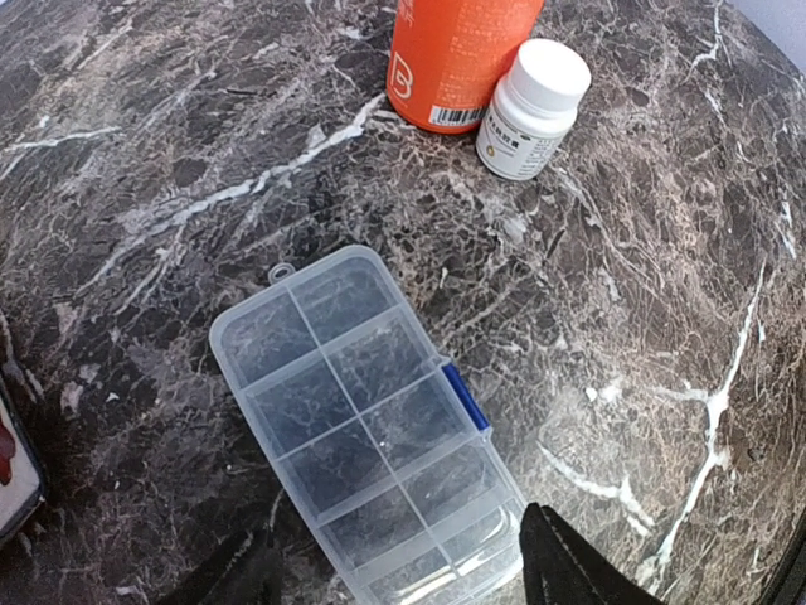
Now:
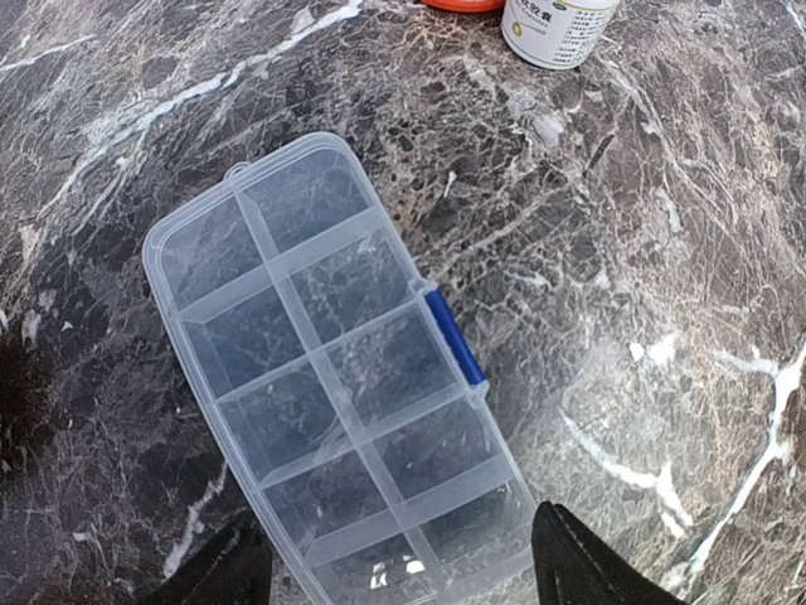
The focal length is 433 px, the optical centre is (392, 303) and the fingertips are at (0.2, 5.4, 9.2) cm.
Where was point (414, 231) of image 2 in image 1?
[419, 315]
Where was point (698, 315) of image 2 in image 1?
[637, 362]
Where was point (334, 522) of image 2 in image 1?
[369, 549]
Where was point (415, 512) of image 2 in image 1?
[436, 535]
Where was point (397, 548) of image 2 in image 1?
[422, 566]
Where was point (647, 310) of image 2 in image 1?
[597, 362]
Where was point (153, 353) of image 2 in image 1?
[203, 420]
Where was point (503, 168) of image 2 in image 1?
[482, 263]
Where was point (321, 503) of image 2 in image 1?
[359, 534]
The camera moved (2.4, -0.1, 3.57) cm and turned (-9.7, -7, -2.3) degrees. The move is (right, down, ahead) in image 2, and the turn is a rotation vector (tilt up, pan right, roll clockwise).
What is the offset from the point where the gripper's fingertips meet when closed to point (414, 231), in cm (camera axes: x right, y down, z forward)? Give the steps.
Same point in image 1: (419, 315)
Lens distortion: small
Corrected for the turn = (419, 315) rotated by (9.7, 7, 2.3) degrees = (474, 243)
Shift in x = 474 − 414 = 60 px
Pixels from centre = 474 − 392 = 82 px
Depth = (focal length × move right − pixels from centre × move ahead) ÷ shift = (433 × 2.4 − 82 × 3.57) ÷ 60 = (1039.2 − 292.74) ÷ 60 = 746.46 ÷ 60 = 12.4 cm
Right of the camera = (x − centre x) × depth ÷ focal length = (414 − 392) × 12.4 ÷ 433 = 0.6 cm
Down from the camera = (y − centre y) × depth ÷ focal length = (231 − 303) × 12.4 ÷ 433 = -2.1 cm
From the fingertips = (right, down, depth) − fingertips = (0.6, -2.1, 12.4) − (0.2, 5.4, 9.2) = (0.4, -7.5, 3.2) cm
Between the fingers? no
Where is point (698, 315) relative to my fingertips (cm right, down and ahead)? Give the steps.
Same point in image 1: (637, 362)
Lens distortion: too large to triangulate
Depth by eye ≈ 11.9 cm
Right of the camera ≈ 10.2 cm
Down from the camera ≈ 0.4 cm
From the fingertips = (right, down, depth) − fingertips = (10.2, 0.4, 11.9) − (0.2, 5.4, 9.2) = (10.0, -5.0, 2.7) cm
Between the fingers? no
